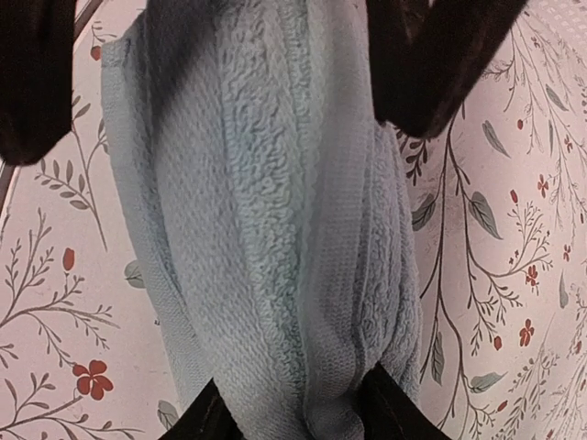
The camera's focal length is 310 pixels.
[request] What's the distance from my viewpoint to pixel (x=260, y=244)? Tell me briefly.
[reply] Maybe 6.2 cm.
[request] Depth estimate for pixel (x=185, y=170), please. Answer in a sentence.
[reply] Pixel (x=185, y=170) sits about 6.1 cm away.
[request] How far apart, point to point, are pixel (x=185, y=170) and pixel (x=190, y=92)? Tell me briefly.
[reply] Somewhere around 1.6 cm.
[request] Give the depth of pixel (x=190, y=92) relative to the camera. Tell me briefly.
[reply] Close to 5.8 cm.
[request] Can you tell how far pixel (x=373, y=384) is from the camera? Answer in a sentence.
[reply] It's 7.5 cm away.
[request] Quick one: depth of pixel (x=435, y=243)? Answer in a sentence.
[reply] It's 13.2 cm away.
